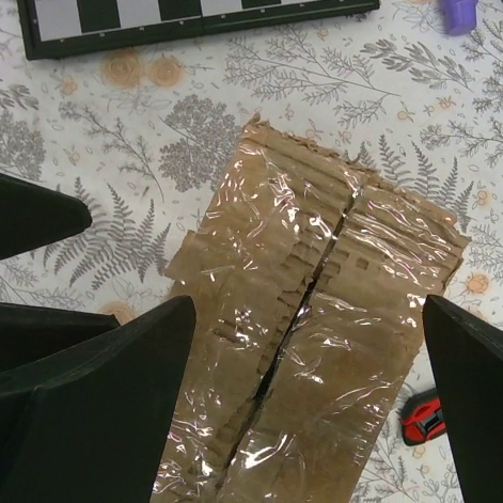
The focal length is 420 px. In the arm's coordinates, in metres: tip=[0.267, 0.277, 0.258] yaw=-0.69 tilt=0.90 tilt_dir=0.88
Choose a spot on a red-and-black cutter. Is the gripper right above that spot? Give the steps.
Red-and-black cutter: at (422, 411)
Where the gripper would land: (309, 299)
Error right in the picture ≈ 0.102 m
Error up in the picture ≈ -0.118 m
Picture right, in the arm's axes = (cos(yaw), sin(yaw)) = (cos(-0.69), sin(-0.69)) = (0.771, -0.637)
Picture up, in the arm's axes = (-sin(yaw), cos(yaw)) = (0.637, 0.771)
Move = error right * picture right + error up * picture up = 0.102 * (0.771, -0.637) + (-0.118) * (0.637, 0.771) = (0.003, -0.156) m
Target = tip + move = (0.267, 0.277) + (0.003, -0.156) = (0.270, 0.121) m
Distance to move = sqrt(0.003^2 + (-0.156)^2) = 0.156 m
Lined up (within 0.02 m)? 0.156 >= 0.02, so no
